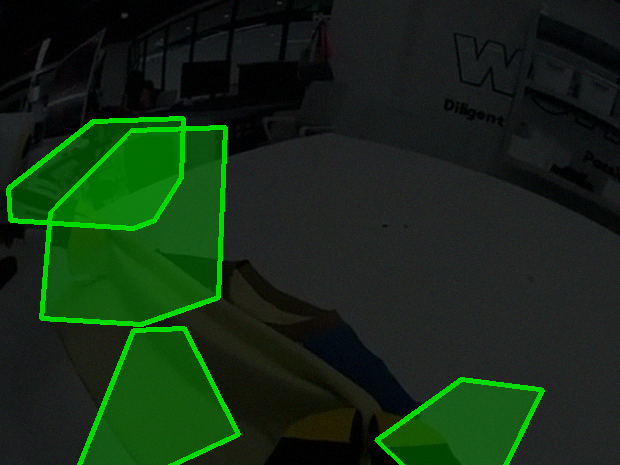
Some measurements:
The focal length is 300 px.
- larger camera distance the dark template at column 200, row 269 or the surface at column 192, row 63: The surface at column 192, row 63
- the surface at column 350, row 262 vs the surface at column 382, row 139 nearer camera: The surface at column 350, row 262
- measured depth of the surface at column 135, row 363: 0.19m
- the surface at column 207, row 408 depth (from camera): 0.16m
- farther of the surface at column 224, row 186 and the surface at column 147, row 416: The surface at column 224, row 186
